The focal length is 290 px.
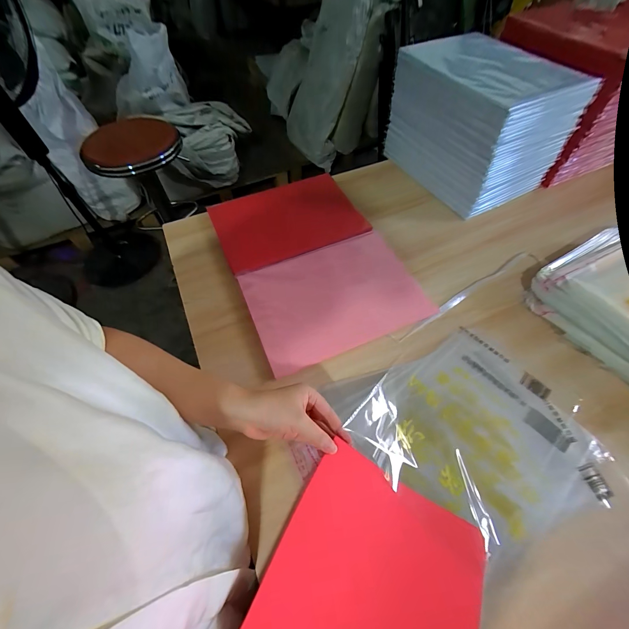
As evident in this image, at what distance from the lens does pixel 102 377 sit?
24.1cm

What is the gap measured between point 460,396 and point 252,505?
1.059 feet

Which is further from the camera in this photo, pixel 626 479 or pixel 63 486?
pixel 626 479

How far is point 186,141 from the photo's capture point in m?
1.521

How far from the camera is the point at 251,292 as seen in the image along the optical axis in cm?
51.8

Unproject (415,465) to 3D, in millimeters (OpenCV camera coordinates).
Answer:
(132, 196, 382)

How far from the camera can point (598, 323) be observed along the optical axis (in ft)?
1.480

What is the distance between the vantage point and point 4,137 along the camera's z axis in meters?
1.411

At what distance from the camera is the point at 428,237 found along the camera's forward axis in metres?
0.615

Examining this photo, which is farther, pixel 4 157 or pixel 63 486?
pixel 4 157

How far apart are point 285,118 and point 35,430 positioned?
2.411m

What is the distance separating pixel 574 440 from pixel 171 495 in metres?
0.499

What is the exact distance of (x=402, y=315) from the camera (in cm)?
51.0

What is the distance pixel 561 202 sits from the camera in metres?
0.678

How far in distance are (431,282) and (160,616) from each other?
1.807 ft

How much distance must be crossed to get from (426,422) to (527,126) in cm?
53.9

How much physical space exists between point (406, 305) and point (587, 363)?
0.284m

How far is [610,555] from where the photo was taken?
1.093 feet

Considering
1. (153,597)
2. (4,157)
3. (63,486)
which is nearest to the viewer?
(63,486)

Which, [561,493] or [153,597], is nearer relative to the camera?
[153,597]

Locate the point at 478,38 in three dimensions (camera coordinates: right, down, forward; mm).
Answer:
(356, -599, 638)

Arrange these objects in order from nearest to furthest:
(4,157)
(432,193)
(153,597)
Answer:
1. (153,597)
2. (432,193)
3. (4,157)

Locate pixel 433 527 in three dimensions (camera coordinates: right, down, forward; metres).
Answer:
(0.140, 0.250, 0.345)
